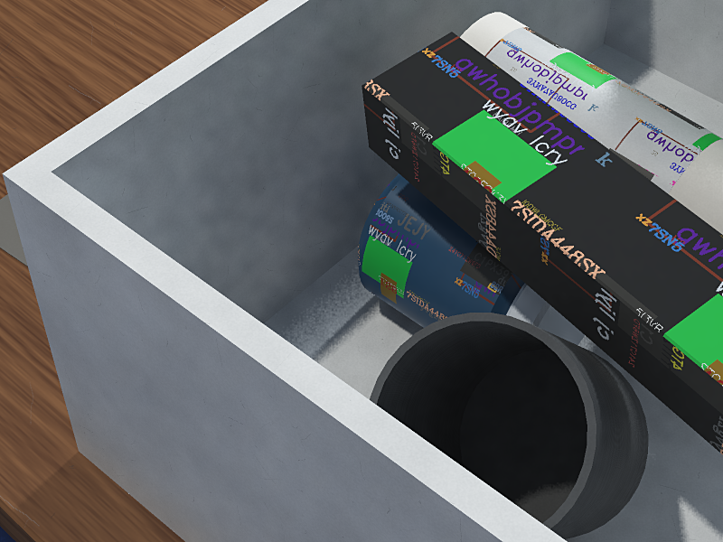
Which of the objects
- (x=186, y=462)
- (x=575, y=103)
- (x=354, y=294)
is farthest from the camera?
(x=354, y=294)

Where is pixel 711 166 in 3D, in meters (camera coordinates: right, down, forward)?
(0.140, -0.042, 0.530)

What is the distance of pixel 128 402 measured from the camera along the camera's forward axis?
50.4 cm

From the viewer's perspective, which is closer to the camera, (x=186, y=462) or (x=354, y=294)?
(x=186, y=462)

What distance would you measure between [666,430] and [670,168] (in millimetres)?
127

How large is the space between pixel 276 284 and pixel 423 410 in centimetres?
13.5

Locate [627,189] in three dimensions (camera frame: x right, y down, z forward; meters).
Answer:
(0.097, -0.030, 0.485)

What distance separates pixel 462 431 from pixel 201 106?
0.17 meters

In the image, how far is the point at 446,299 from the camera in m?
0.57

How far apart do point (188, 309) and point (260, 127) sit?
14.6cm

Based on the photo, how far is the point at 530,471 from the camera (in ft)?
1.79

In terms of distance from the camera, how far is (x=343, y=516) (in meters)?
0.43

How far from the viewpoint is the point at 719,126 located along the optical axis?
724mm

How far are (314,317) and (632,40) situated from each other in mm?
265

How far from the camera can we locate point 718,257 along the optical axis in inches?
18.16

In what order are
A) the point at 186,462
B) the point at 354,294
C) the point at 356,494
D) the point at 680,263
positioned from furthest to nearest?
the point at 354,294 → the point at 186,462 → the point at 680,263 → the point at 356,494

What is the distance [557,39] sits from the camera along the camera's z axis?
720 mm

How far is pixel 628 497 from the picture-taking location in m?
0.53

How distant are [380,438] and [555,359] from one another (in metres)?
0.18

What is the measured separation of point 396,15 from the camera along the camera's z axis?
580 mm

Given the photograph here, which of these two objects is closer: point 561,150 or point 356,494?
point 356,494

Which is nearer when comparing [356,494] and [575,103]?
[356,494]

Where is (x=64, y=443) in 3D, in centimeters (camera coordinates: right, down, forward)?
(-13.2, 7.6, 58.7)
